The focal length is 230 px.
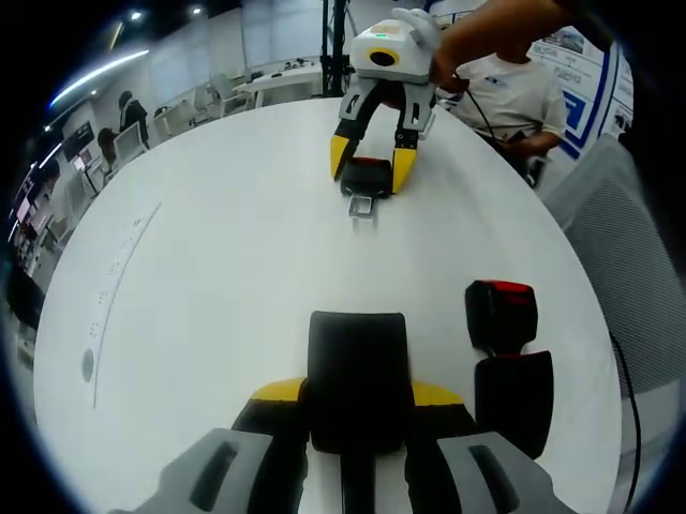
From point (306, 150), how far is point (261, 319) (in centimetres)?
25.5

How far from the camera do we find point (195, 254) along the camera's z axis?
0.18 m

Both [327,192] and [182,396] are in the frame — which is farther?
[327,192]

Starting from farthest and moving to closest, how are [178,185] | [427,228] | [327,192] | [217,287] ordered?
[178,185], [327,192], [427,228], [217,287]

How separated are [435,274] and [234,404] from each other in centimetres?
17.6

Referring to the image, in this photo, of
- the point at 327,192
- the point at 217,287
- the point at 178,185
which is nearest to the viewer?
the point at 217,287

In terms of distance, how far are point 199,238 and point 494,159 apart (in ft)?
1.50

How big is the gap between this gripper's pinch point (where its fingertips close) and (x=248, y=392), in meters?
0.07

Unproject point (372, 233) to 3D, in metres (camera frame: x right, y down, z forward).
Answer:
(0.016, -0.037, 0.194)

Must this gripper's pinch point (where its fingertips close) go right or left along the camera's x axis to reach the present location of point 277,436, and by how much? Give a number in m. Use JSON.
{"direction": "left", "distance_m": 0.030}

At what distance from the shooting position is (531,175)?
66.1cm

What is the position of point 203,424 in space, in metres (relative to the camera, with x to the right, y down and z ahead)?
(-0.103, 0.101, 0.105)

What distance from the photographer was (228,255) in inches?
7.17

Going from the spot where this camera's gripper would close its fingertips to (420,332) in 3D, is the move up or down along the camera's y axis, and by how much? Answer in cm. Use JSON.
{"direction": "up", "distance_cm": 2.1}

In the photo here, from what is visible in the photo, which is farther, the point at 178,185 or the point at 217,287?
the point at 178,185

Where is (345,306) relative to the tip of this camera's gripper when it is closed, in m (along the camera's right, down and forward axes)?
(-0.009, -0.037, 0.041)

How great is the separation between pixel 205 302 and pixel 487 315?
20.6 centimetres

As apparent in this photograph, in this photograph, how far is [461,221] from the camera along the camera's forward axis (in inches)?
8.15

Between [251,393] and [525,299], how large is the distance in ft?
0.63

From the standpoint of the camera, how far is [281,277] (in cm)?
17.0

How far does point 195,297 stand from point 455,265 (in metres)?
0.22

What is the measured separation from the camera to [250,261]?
0.18 m

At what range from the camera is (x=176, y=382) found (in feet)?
0.39

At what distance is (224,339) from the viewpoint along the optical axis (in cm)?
14.1

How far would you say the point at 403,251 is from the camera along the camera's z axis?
18.4 cm

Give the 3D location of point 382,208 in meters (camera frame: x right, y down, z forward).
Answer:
(0.028, -0.067, 0.214)

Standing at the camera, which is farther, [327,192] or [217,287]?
[327,192]
